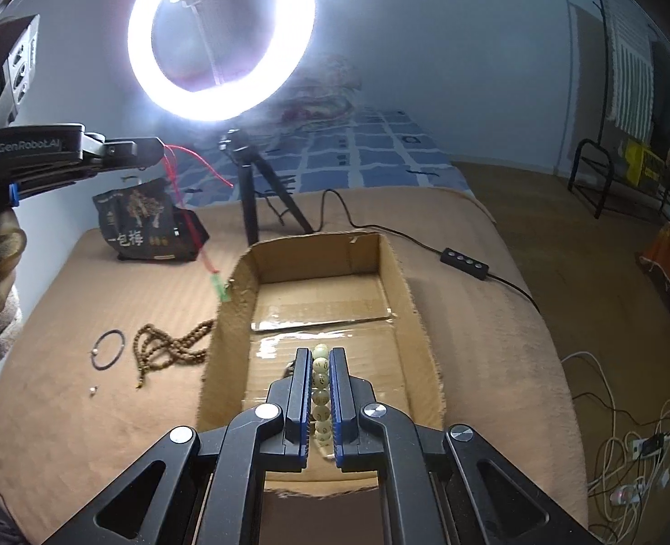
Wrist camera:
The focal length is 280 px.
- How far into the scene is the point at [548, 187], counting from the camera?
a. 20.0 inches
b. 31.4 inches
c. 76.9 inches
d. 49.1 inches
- d
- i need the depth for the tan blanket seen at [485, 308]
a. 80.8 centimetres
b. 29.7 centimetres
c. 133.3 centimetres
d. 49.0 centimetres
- b
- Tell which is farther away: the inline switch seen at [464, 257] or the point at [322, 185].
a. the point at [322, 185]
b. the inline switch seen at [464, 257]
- a
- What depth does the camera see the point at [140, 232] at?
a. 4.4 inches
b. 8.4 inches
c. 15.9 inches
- c
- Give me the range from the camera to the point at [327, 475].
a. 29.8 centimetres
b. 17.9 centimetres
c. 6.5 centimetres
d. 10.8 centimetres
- b
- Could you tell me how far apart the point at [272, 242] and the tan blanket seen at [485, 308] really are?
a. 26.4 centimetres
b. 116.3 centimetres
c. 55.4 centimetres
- a
